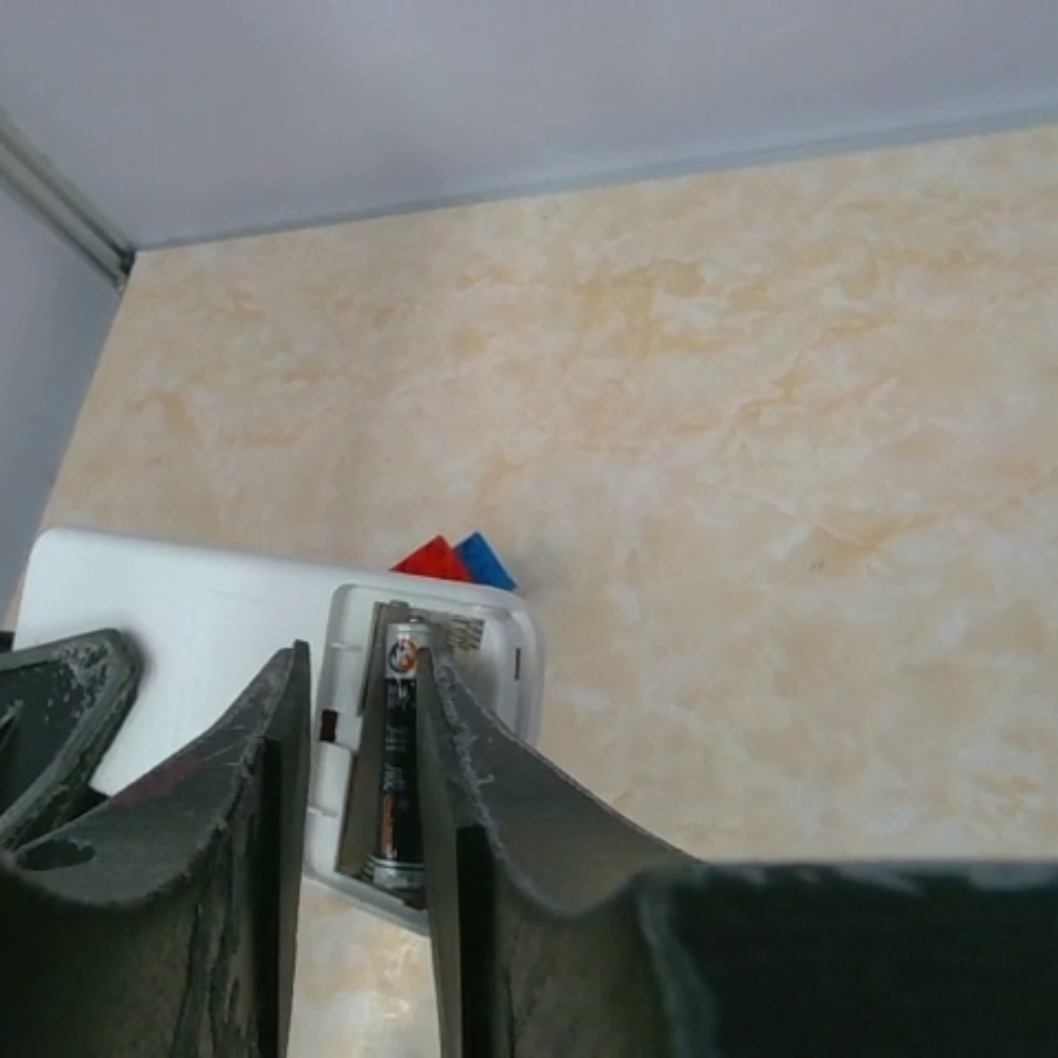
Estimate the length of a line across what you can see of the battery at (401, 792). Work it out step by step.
Physical size ≈ 4.1 cm
Endpoints: (394, 891), (415, 623)
Size in pixels = √((415 − 394)² + (891 − 623)²) = 269 px
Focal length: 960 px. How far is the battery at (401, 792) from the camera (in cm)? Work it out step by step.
Distance from the camera = focal length × physical size ÷ size in pixels = 960 × 4.1 ÷ 269 = 14.6 cm
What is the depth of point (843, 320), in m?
0.520
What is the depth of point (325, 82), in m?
0.629
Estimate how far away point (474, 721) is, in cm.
10.9
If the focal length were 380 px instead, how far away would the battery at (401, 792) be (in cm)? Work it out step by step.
Distance from the camera = focal length × physical size ÷ size in pixels = 380 × 4.1 ÷ 269 = 5.8 cm
